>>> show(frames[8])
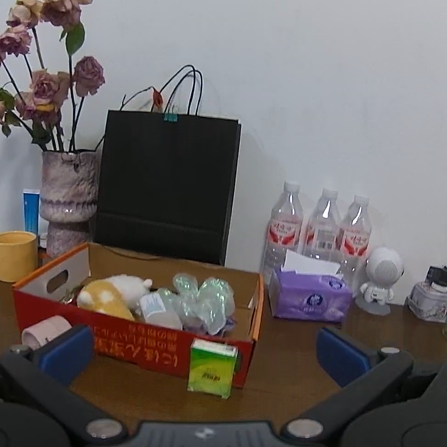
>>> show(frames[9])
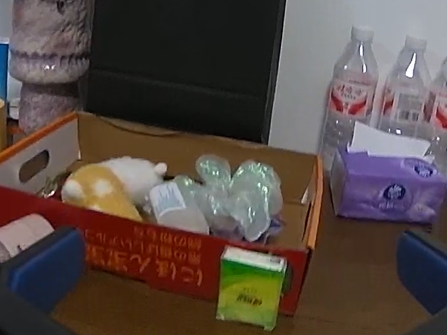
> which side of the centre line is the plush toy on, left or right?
Left.
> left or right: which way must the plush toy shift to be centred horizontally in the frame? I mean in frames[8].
Right.
